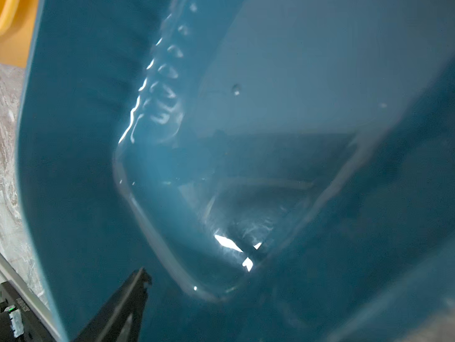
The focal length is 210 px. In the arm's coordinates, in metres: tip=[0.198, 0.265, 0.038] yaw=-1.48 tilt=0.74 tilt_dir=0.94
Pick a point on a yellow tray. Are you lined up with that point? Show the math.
Yellow tray: at (7, 31)
Spot straight below the gripper: (240, 264)
Gap right in the picture ≈ -0.150 m
Gap up in the picture ≈ 0.135 m
Picture right, in the arm's axes = (cos(yaw), sin(yaw)) = (cos(-1.48), sin(-1.48)) = (0.091, -0.996)
Picture up, in the arm's axes = (-sin(yaw), cos(yaw)) = (0.996, 0.091)
Move = gap right · picture right + gap up · picture up = -0.150 · (0.091, -0.996) + 0.135 · (0.996, 0.091) = (0.121, 0.162) m
New position = tip + move = (0.198, 0.265) + (0.121, 0.162) = (0.319, 0.427) m
Distance to move = √(0.121² + 0.162²) = 0.202 m
Lined up (within 0.02 m)? 0.202 ≥ 0.02, so no
